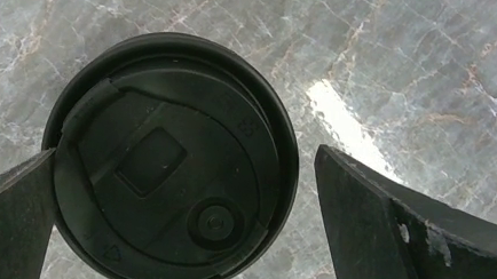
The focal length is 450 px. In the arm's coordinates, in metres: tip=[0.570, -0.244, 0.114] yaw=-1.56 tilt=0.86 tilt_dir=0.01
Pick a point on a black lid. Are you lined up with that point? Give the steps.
Black lid: at (172, 136)
Where the gripper would land, going straight down: (188, 159)
Error right in the image ≈ -0.005 m
Error up in the image ≈ 0.009 m
Image right, in the arm's axes = (cos(yaw), sin(yaw)) = (cos(-1.56), sin(-1.56)) = (0.011, -1.000)
Image up, in the arm's axes = (-sin(yaw), cos(yaw)) = (1.000, 0.011)
Move = error right × image right + error up × image up = -0.005 × (0.011, -1.000) + 0.009 × (1.000, 0.011) = (0.009, 0.005) m
Target = tip + move = (0.570, -0.244) + (0.009, 0.005) = (0.579, -0.239) m
Distance to move = √(0.009² + 0.005²) = 0.010 m
Lined up (within 0.02 m)? 0.010 < 0.02, so yes
